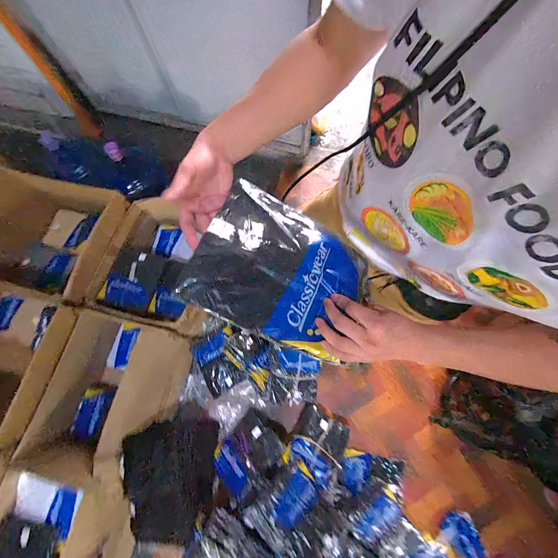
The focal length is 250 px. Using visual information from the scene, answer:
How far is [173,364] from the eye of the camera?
128.2cm

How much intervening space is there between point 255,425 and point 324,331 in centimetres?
103.8

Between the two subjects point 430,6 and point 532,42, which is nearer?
point 532,42

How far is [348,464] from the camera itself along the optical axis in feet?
3.698

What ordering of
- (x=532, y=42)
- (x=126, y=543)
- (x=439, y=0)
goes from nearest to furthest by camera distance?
1. (x=532, y=42)
2. (x=439, y=0)
3. (x=126, y=543)

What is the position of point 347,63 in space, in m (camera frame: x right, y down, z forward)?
(0.091, -0.287, 0.339)

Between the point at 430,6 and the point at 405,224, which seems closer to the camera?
the point at 430,6

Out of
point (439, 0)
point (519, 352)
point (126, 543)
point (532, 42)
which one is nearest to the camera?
point (532, 42)

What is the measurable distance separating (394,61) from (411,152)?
0.073 m

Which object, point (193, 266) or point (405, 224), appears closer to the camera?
point (405, 224)

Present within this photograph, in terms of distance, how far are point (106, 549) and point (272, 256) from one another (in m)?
1.466

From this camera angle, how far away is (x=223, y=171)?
0.394 meters

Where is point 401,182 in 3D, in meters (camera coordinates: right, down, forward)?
(0.130, -0.103, 0.271)

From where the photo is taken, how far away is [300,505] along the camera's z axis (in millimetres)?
952

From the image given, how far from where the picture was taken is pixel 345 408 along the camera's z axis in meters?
1.237

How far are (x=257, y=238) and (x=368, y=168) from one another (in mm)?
176

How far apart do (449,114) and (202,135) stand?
0.988 ft

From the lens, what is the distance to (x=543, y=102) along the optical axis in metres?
0.149

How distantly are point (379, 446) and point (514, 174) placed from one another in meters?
1.348

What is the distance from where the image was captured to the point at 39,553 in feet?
3.125

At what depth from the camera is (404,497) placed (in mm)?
1105

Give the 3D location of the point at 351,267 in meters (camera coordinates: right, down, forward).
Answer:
(0.117, -0.018, 0.409)

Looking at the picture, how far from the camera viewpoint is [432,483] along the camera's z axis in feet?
3.615
